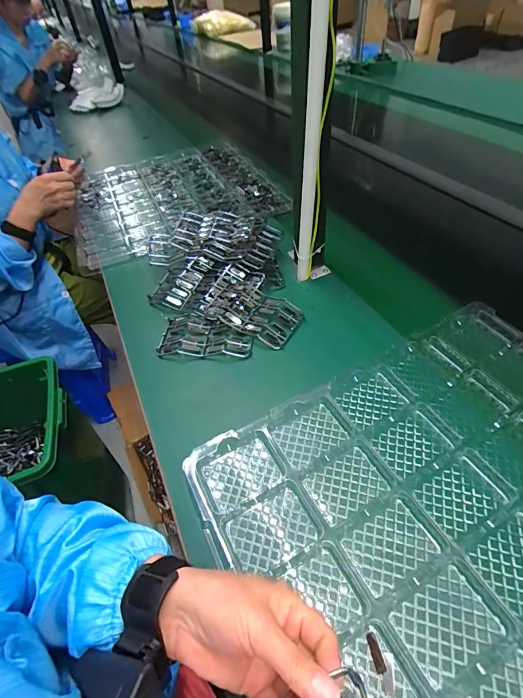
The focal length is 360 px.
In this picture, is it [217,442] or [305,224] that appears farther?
[305,224]

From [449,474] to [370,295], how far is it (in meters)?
0.415

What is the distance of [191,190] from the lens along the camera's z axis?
36.83 inches

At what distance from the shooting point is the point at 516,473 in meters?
0.392

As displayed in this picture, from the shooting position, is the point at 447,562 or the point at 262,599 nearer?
the point at 262,599

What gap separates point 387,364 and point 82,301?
93.5cm

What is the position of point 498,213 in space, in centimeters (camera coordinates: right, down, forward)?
(48.0, -27.4, 72.5)

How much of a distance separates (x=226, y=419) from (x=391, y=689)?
12.06 inches

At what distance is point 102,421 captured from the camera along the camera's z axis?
1.383m

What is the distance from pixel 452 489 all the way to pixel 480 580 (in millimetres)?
83

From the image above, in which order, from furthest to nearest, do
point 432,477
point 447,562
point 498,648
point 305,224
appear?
1. point 305,224
2. point 432,477
3. point 447,562
4. point 498,648

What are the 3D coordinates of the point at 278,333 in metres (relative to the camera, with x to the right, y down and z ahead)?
(0.026, -0.025, 0.555)

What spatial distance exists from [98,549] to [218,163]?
103.2 cm

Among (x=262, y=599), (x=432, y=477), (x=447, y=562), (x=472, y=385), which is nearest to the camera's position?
(x=262, y=599)

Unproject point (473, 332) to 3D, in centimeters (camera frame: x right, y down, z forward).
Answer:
(31.4, -2.5, 52.9)

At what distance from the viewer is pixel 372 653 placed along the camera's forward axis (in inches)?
12.09

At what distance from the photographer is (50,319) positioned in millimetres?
1026

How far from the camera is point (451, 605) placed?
324mm

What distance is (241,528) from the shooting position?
0.381 meters

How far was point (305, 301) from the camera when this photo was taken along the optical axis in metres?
0.603

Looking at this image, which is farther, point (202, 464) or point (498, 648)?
point (202, 464)

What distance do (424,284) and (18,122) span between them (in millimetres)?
2434

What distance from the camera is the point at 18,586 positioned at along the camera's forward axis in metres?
0.263
